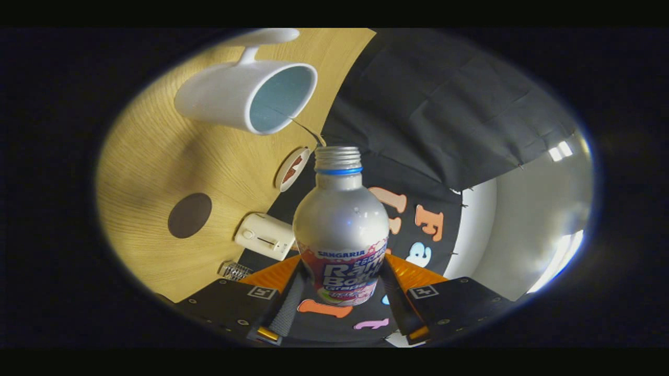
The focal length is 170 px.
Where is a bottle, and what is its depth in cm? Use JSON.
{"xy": [340, 221], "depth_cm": 9.0}
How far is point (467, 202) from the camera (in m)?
1.441
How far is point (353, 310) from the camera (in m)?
0.673
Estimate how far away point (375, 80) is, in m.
0.553
